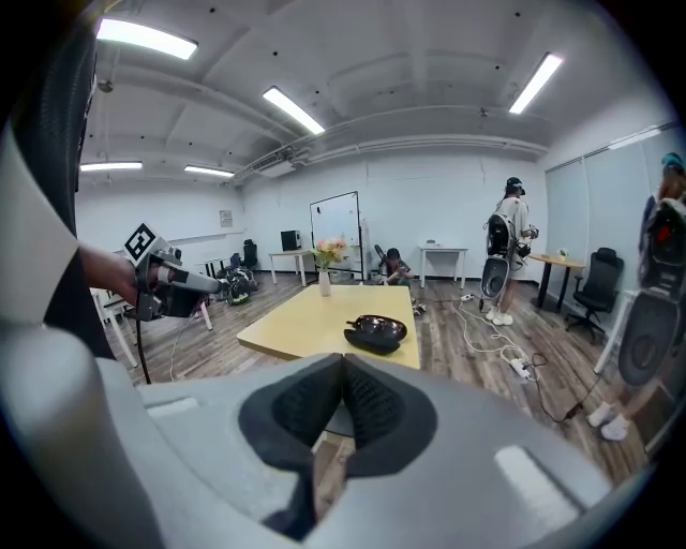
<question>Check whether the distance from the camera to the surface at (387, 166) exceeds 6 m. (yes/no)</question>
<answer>no</answer>
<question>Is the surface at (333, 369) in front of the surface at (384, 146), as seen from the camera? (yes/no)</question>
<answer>yes</answer>
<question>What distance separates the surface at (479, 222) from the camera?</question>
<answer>roughly 2.60 m</answer>
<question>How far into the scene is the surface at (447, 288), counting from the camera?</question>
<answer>roughly 2.69 m</answer>
